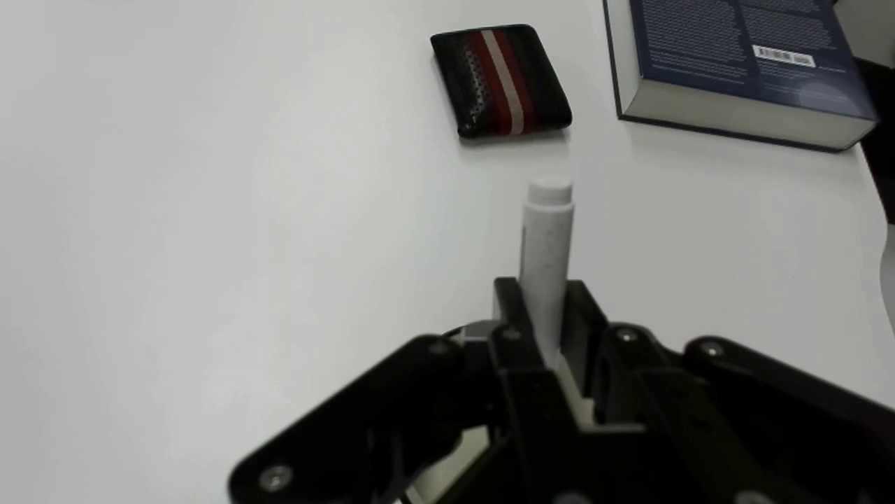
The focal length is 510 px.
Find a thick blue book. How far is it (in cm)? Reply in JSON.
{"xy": [747, 104], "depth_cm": 41.2}
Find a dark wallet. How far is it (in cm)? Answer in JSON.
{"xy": [498, 85], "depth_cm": 39.0}
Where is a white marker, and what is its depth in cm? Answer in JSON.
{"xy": [547, 245], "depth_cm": 15.3}
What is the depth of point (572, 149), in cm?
40.8
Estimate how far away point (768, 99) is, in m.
0.406
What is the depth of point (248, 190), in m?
0.344
